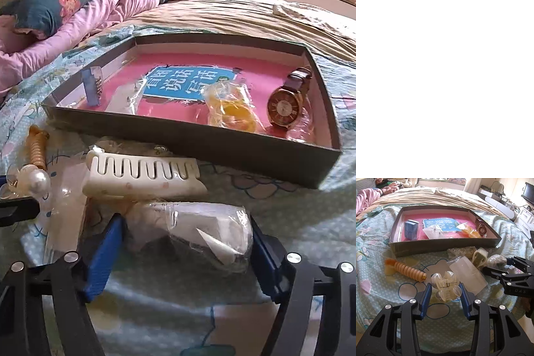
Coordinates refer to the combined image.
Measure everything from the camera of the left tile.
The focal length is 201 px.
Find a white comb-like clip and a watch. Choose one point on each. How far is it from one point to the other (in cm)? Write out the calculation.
White comb-like clip: pixel (145, 174), depth ≈ 11.4 cm
Watch: pixel (285, 106), depth ≈ 15.0 cm
Gap across the image ≈ 12.4 cm
Depth gap = 15.0 − 11.4 = 3.6 cm
Total distance = √(gap across the image² + depth gap²) = √(12.4² + 3.6²) = 12.9 cm
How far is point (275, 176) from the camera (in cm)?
13.1
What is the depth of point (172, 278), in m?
0.098
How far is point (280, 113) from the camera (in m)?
0.154
